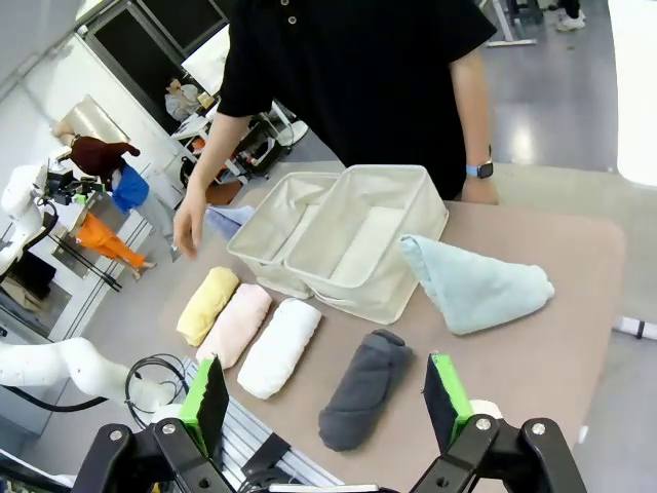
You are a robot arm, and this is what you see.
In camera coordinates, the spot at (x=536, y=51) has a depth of 241 centimeters.
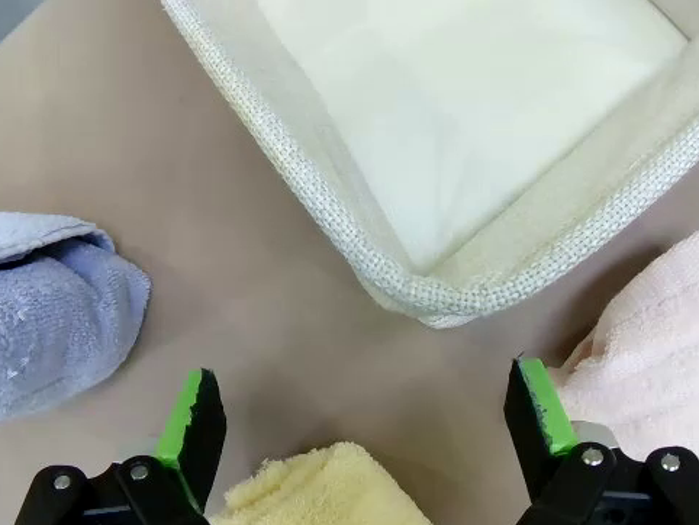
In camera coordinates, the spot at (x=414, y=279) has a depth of 11 centimeters.
